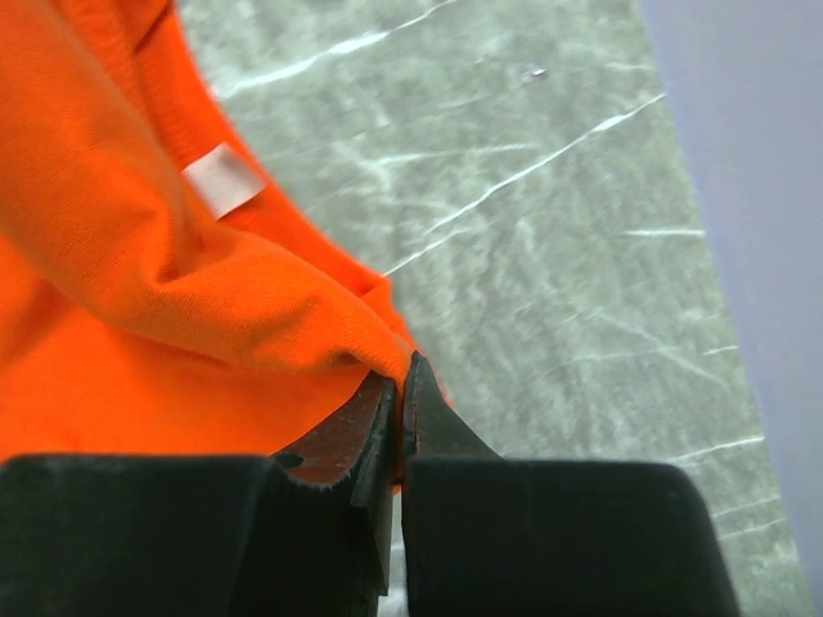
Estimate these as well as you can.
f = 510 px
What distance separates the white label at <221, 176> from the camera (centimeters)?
It's about 21.7 centimeters away.
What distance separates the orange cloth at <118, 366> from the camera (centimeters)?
It's about 19.6 centimeters away.
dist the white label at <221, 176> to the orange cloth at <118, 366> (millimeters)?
Just about 88 millimeters.
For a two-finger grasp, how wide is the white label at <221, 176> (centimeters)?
Probably around 2.4 centimeters.
